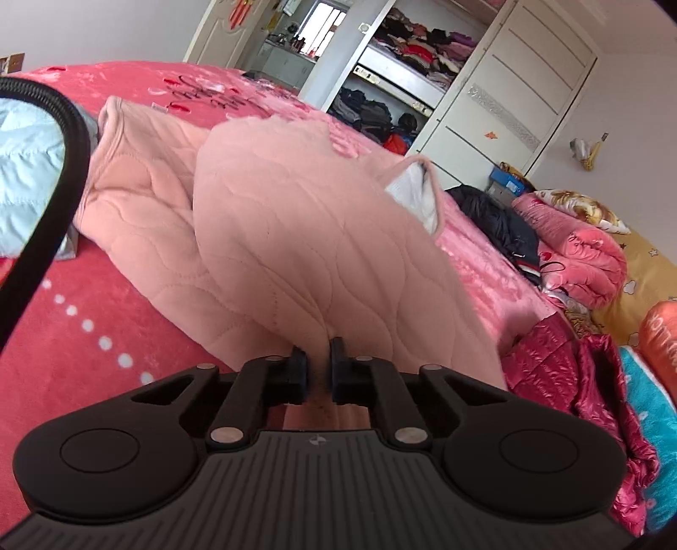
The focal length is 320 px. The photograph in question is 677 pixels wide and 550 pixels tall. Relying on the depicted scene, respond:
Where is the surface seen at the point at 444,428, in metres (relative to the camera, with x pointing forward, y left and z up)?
(0.068, -0.032, -0.042)

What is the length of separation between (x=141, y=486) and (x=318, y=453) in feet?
0.12

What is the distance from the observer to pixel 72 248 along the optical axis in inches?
6.34

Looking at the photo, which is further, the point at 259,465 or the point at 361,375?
the point at 361,375

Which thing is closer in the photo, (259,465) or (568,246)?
(259,465)

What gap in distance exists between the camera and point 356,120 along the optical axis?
2437 millimetres

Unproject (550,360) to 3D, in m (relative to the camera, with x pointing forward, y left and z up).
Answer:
(0.348, -0.332, -0.136)

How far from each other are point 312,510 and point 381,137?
2.73 meters

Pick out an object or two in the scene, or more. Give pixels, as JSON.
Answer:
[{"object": "black cable", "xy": [64, 169]}, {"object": "folded pink quilted jacket", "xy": [305, 254]}, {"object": "red bed cover", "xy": [85, 339]}, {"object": "light blue folded garment", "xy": [26, 191]}]

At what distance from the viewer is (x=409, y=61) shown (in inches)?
82.46

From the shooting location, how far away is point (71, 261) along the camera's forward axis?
16.3 cm

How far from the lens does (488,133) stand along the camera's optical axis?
2.10 metres

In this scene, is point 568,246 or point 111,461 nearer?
point 111,461

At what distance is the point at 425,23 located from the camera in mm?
1997

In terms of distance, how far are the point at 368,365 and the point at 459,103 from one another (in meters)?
2.58

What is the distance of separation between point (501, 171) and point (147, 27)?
9.036 ft

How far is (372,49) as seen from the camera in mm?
2034

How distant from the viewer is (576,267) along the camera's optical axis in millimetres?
999
